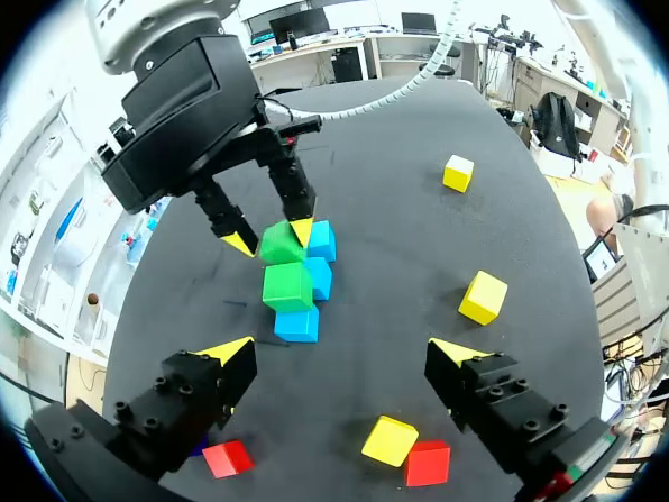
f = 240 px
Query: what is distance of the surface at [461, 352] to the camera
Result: Approximately 8.2 cm.
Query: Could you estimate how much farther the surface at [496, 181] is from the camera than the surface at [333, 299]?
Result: Approximately 3.7 cm.
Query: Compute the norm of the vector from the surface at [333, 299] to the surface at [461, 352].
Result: Approximately 14.7 cm.
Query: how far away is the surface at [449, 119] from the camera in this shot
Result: Approximately 35.5 cm.
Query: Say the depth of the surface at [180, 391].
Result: Approximately 5.1 cm.
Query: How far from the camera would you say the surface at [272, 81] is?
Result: Approximately 249.6 cm.
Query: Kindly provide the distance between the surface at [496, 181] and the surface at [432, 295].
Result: Approximately 19.6 cm.
